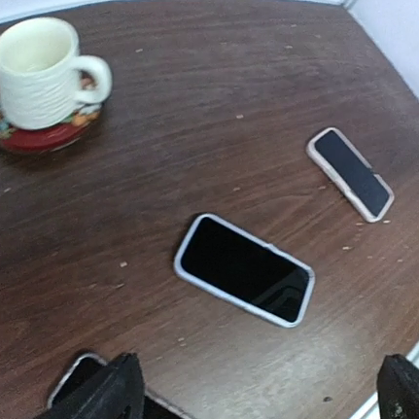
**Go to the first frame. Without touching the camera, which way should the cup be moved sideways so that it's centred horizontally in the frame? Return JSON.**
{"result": "right"}

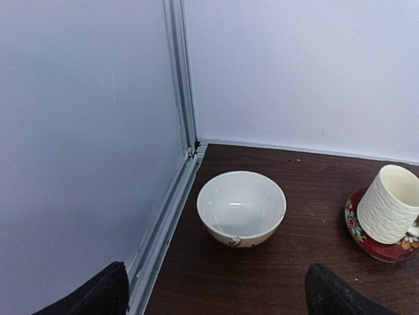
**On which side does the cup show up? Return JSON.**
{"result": "right"}

